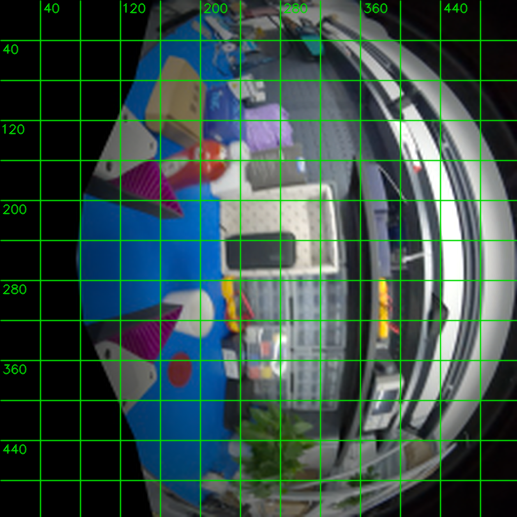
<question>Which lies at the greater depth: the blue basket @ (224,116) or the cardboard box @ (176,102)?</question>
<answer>blue basket</answer>
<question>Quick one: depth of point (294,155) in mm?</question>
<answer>592</answer>
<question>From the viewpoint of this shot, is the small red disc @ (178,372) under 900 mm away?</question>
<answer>yes</answer>
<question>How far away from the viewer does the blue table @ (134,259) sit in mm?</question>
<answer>313</answer>
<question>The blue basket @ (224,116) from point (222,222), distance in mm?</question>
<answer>341</answer>
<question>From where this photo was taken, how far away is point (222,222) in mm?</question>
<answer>639</answer>
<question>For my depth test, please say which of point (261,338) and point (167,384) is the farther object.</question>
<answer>point (261,338)</answer>
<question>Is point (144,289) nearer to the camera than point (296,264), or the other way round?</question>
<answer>point (144,289)</answer>
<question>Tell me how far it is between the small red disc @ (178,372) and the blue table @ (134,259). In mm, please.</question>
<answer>269</answer>
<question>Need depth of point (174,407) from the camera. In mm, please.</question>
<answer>334</answer>
